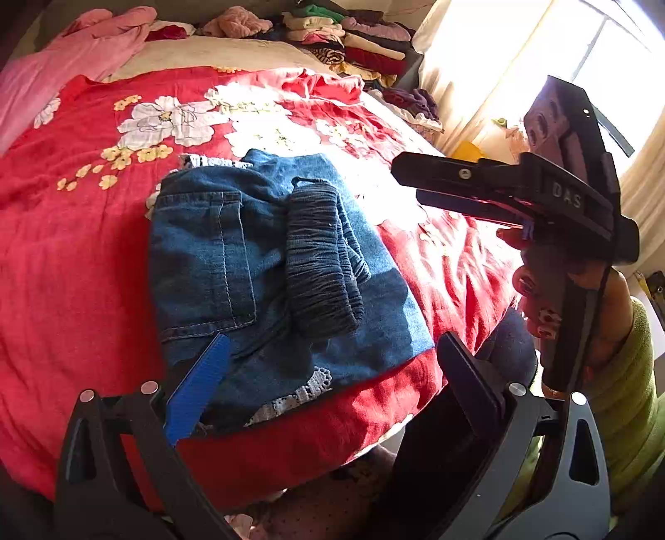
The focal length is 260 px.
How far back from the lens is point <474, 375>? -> 0.077 m
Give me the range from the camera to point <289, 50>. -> 1.004 m
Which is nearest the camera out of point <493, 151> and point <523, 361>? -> point <523, 361>
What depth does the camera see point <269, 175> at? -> 0.224 m
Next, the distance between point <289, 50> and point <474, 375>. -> 1.539 m
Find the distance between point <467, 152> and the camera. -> 1.413 m
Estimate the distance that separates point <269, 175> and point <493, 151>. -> 1.737 m
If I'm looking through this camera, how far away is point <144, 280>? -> 0.150 m
